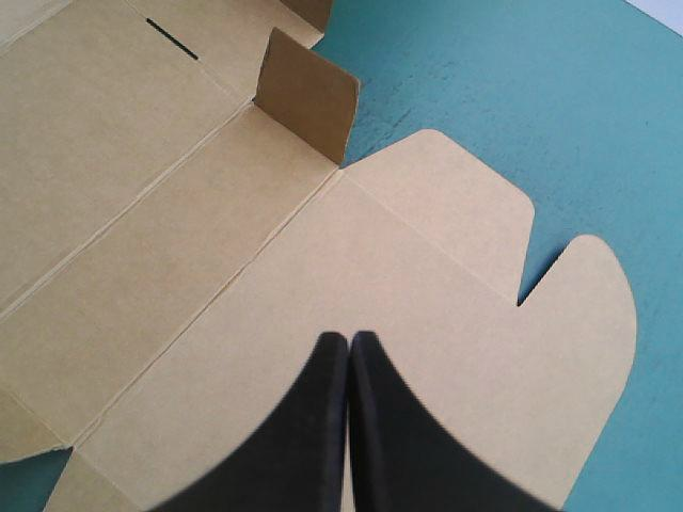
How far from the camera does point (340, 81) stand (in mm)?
382

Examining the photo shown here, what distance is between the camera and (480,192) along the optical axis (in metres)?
0.462

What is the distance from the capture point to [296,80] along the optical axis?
0.407 meters

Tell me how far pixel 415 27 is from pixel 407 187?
0.176 metres

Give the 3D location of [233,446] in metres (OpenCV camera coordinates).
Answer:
(-0.071, 0.143, 0.352)

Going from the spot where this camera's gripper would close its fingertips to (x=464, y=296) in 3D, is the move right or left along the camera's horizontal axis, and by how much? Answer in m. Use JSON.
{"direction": "right", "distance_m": 0.098}

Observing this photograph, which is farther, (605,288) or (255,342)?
(605,288)

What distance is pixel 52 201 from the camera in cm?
39.6

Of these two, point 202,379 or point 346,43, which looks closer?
point 202,379

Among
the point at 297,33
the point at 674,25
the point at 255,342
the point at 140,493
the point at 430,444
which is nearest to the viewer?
the point at 430,444

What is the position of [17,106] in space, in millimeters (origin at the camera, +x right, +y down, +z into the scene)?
(-255, -99, 420)

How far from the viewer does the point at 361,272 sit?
413 millimetres

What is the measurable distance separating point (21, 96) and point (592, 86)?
518 mm

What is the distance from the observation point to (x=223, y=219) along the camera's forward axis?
0.411 metres

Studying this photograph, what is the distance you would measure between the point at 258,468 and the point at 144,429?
1.042 ft

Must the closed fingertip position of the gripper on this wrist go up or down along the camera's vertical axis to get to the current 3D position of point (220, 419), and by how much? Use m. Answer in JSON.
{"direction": "down", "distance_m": 0.095}

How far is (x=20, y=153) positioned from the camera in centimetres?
40.7

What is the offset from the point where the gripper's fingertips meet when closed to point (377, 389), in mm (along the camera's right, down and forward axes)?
(5, -5, -31)

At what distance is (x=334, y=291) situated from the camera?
404 millimetres

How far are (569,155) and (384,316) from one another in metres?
0.243

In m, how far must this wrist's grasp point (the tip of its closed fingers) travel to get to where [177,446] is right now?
0.270

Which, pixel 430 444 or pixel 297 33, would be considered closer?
pixel 430 444

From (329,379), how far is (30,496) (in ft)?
1.066

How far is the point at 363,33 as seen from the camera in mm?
503

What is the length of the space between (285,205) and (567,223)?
24.8cm

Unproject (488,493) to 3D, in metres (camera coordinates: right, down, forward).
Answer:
(0.017, 0.031, 0.063)

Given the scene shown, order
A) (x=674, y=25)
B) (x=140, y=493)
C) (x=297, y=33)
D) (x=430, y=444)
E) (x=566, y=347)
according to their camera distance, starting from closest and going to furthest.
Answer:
(x=430, y=444)
(x=140, y=493)
(x=566, y=347)
(x=297, y=33)
(x=674, y=25)
